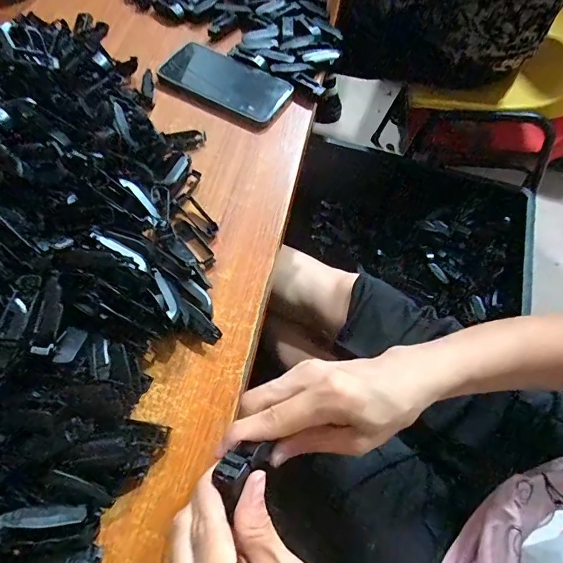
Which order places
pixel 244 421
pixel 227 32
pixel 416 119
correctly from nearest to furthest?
pixel 244 421, pixel 227 32, pixel 416 119

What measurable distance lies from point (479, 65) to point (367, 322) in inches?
22.33

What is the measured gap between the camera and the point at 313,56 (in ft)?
1.628

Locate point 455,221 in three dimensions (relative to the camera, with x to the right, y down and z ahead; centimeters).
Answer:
(36.8, -12.8, 81.9)

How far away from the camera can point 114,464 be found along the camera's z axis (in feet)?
0.910

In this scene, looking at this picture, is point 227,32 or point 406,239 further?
point 406,239

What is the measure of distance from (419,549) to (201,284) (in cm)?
37.2

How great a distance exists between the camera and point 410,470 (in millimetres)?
441

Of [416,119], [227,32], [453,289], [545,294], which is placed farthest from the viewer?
[545,294]

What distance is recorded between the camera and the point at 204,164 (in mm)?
436

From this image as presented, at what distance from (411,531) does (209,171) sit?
0.457m

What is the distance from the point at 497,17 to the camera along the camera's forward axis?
0.636m

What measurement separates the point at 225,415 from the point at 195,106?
364 millimetres

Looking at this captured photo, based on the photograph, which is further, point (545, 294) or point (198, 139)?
point (545, 294)

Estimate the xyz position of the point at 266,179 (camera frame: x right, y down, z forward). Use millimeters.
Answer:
(-17, -114, 436)

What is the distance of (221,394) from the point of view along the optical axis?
0.328 m

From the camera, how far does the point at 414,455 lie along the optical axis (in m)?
0.442

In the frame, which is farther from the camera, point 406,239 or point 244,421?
point 406,239

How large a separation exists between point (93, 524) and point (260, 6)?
0.631 m

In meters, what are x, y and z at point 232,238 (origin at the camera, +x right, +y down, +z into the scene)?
(-0.050, -0.043, 0.395)

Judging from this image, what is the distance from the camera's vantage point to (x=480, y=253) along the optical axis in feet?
2.591

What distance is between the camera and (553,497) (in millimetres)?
339

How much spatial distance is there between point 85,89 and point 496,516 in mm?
589
